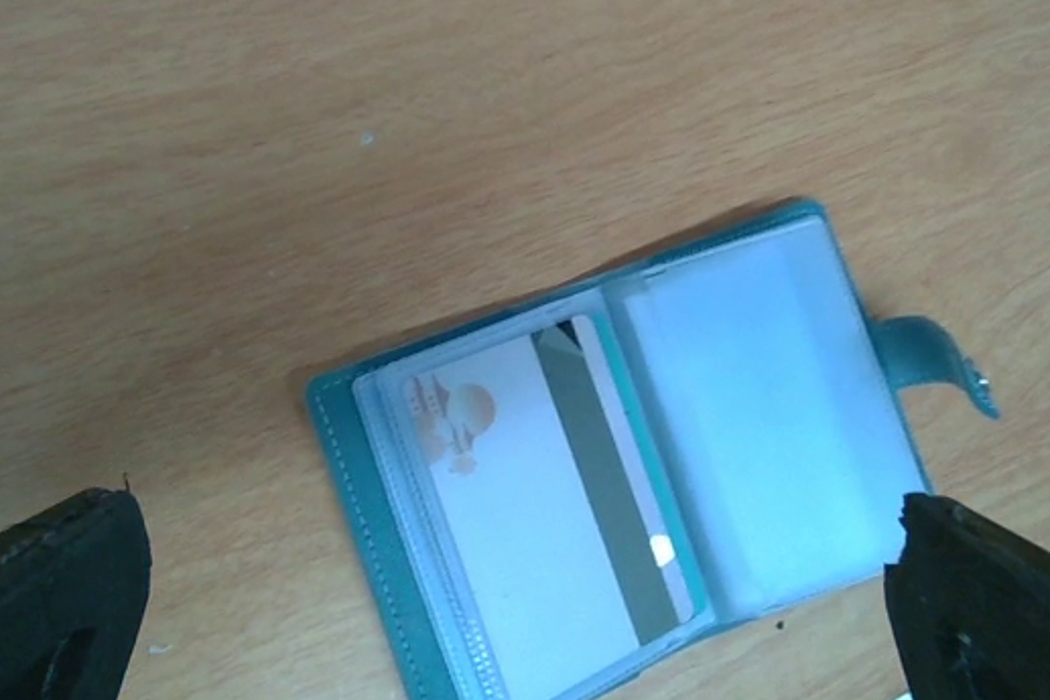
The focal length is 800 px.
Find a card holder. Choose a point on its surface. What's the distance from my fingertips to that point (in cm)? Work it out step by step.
Where the fingertips would meet: pixel (516, 539), depth ≈ 9.5 cm
Card holder: pixel (636, 461), depth ≈ 20.8 cm
Forward = object depth − fingertip depth = 20.8 − 9.5 = 11.3 cm
Right of the fingertips ≈ 3.2 cm
Down from the fingertips ≈ 1.9 cm
Distance = √(forward² + right² + down²) = √(11.3² + 3.2² + 1.9²) = 11.9 cm
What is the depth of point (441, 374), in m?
0.20
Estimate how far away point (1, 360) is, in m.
0.19
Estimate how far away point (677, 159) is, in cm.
23.3
